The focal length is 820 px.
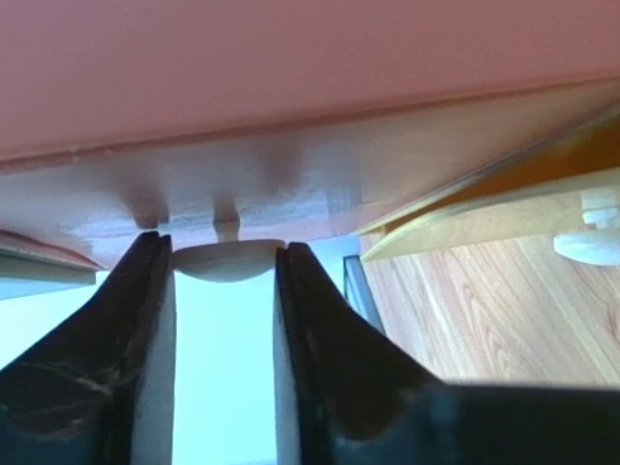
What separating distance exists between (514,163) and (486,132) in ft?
0.085

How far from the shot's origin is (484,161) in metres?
0.096

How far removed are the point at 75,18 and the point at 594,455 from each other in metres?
0.043

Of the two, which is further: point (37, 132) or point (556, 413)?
point (37, 132)

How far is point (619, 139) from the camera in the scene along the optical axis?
0.274 feet

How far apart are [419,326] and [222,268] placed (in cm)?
37.7

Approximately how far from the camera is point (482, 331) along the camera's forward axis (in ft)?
1.255

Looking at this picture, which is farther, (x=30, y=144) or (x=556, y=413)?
(x=30, y=144)

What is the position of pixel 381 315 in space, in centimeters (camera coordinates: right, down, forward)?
(5.1, 6.0, 62.0)

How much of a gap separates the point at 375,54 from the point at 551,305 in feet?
0.842

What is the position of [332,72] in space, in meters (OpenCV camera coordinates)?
(0.002, -0.012, 0.059)

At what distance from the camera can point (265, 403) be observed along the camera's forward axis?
843mm

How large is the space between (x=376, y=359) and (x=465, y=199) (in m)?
0.036

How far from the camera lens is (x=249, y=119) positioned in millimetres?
59

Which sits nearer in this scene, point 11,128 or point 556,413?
point 556,413

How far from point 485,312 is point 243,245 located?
256mm

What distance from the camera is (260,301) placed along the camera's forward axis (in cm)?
77.4

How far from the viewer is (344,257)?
74.5cm

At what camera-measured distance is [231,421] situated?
33.35 inches

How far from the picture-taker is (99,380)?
0.271 feet

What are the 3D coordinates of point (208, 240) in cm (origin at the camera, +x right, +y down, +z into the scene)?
(-1.8, 0.1, 14.1)
